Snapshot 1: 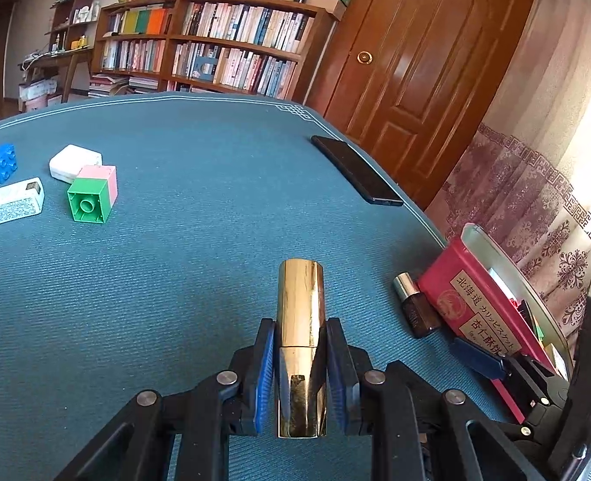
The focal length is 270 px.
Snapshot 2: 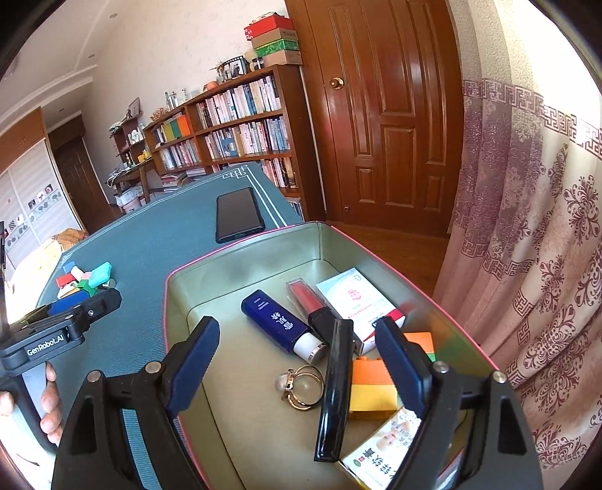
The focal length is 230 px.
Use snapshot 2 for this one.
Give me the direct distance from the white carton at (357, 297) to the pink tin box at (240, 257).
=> About 12.4 cm, straight-line.
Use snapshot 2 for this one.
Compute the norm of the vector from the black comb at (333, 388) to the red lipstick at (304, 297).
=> Somewhere around 9.9 cm.
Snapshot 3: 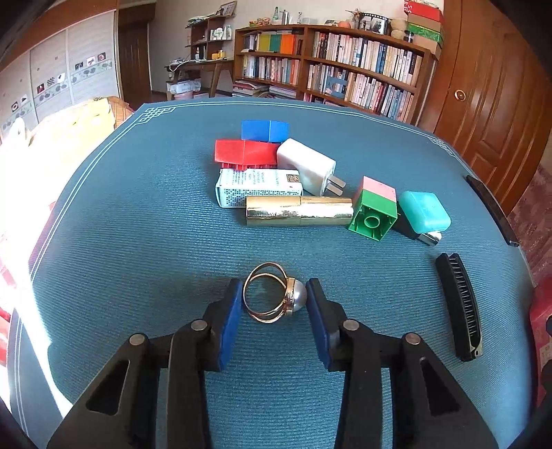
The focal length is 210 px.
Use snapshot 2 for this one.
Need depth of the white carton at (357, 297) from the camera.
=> Depth: 19.7 cm.
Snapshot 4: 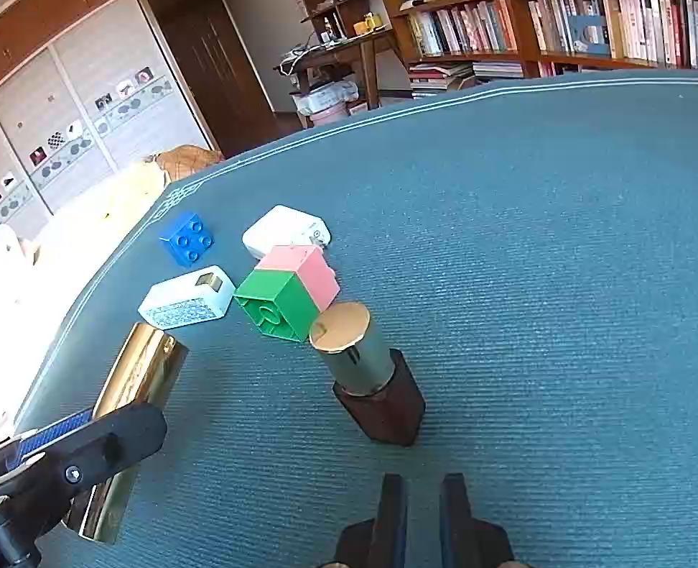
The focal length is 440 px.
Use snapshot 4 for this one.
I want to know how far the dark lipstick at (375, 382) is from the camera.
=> Roughly 12.9 cm.
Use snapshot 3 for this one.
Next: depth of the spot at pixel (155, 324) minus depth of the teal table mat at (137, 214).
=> About -5.2 cm.
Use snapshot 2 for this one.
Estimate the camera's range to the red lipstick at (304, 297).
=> Depth: 21.4 cm.
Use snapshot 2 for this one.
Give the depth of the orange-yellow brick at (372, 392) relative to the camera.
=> Its depth is about 12.5 cm.
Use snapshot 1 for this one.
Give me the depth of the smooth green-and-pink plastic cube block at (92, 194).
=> Estimated at 15.4 cm.
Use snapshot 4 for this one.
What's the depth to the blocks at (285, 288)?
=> About 20.6 cm.
